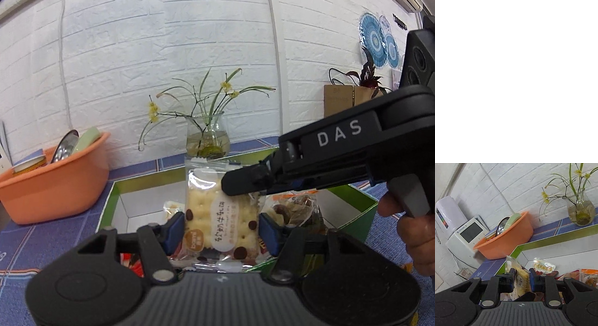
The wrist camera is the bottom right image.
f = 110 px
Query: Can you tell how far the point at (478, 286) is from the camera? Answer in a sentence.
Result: The point at (478, 286) sits about 83 millimeters away.
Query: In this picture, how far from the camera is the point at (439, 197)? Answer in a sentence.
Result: It's roughly 862 millimeters from the lens.
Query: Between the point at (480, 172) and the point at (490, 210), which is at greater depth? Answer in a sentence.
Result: The point at (490, 210) is the farther one.
